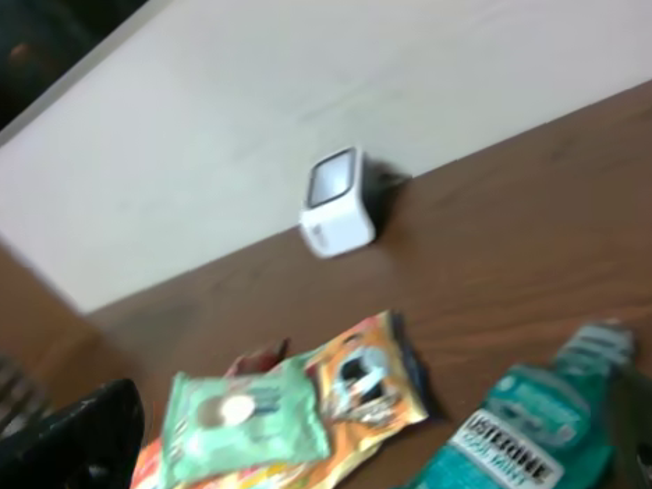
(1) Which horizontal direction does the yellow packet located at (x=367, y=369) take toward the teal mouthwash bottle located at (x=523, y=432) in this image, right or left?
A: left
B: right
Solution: B: right
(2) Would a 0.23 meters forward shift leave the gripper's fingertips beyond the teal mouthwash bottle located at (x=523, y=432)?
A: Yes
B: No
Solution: A: Yes
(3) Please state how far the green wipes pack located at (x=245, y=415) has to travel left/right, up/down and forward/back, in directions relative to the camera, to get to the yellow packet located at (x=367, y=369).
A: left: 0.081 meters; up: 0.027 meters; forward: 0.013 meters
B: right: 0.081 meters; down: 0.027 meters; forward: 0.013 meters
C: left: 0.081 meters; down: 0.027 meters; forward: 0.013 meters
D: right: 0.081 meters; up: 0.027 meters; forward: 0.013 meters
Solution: D: right: 0.081 meters; up: 0.027 meters; forward: 0.013 meters
